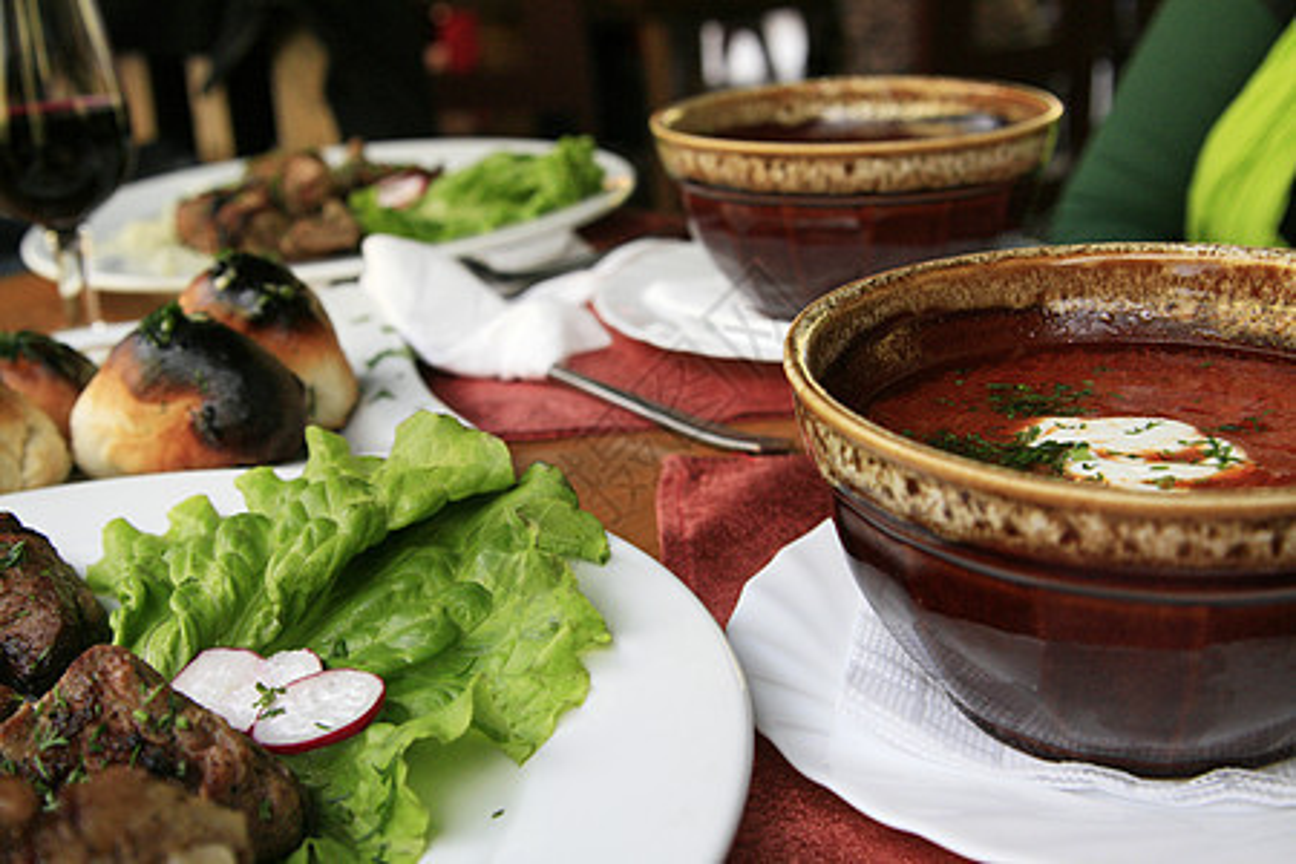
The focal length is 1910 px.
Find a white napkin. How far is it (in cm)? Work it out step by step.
Pixel: (479, 312)
Opposite edges: (361, 283), (609, 344)
Apparent size = √((609 − 361)² + (344 − 283)²) = 255 px
Actual size ≈ 9.3 cm
Distance from the camera = focal length × actual size / apparent size = 1910 × 9.3 / 255 = 69.7 cm
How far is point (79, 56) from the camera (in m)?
0.739
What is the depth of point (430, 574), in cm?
53.2
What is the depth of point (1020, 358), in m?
0.526
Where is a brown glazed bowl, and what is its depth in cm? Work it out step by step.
Pixel: (851, 177)
Opposite edges: (681, 194), (1052, 148)
Apparent size = √((1052 − 681)² + (194 − 148)²) = 374 px
Actual size ≈ 13.0 cm
Distance from the camera = focal length × actual size / apparent size = 1910 × 13.0 / 374 = 66.4 cm
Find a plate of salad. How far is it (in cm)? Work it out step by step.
Pixel: (442, 211)
Opposite edges: (21, 246), (632, 177)
Apparent size = √((632 − 21)² + (246 − 177)²) = 615 px
Actual size ≈ 28.6 cm
Distance from the camera = focal length × actual size / apparent size = 1910 × 28.6 / 615 = 88.8 cm
